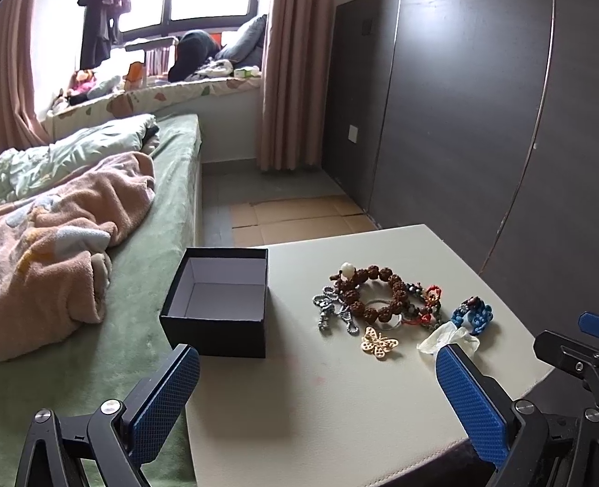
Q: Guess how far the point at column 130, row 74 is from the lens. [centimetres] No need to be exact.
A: Close to 133 cm.
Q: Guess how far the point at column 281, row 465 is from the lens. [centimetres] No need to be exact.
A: Close to 18 cm.
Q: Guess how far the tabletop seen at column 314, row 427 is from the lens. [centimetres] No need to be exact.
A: Close to 22 cm.
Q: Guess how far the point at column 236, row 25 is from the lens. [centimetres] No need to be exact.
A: Close to 194 cm.
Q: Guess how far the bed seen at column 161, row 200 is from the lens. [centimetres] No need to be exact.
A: Close to 56 cm.
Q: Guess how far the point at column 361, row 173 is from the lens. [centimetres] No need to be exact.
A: Close to 143 cm.
